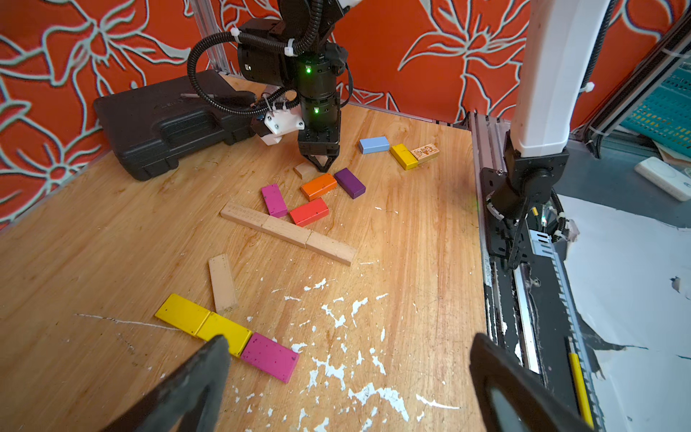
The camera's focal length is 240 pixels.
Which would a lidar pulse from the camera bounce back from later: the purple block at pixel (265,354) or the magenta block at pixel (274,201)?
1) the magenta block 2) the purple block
1
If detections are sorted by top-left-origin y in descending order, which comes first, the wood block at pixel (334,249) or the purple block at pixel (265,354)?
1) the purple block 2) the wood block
1
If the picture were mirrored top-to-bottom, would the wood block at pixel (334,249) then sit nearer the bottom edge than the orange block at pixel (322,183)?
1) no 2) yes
1
